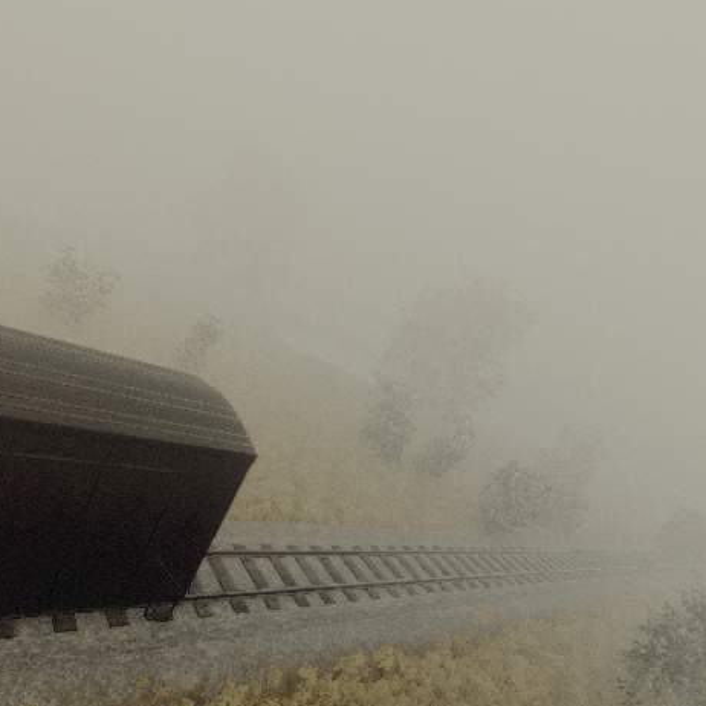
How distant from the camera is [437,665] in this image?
47.4ft

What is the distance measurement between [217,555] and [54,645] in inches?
197

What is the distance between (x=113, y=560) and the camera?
828cm

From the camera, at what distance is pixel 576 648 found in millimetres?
19838

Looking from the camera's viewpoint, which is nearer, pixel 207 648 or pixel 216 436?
pixel 216 436

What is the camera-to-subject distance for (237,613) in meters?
11.6

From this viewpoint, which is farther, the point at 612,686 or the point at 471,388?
the point at 471,388

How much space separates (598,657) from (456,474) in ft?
52.2

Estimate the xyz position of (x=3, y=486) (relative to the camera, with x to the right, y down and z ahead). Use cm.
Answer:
(-506, 194, 669)

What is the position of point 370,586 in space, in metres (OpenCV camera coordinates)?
(0.56, 7.75, 15.57)

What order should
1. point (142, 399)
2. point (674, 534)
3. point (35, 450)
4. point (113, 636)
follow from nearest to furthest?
point (35, 450)
point (142, 399)
point (113, 636)
point (674, 534)

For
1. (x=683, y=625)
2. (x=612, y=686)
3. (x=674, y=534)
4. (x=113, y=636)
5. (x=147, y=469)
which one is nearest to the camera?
(x=147, y=469)

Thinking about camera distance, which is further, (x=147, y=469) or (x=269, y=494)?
(x=269, y=494)

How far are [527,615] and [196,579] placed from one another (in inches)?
582

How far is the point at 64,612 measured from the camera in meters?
8.40
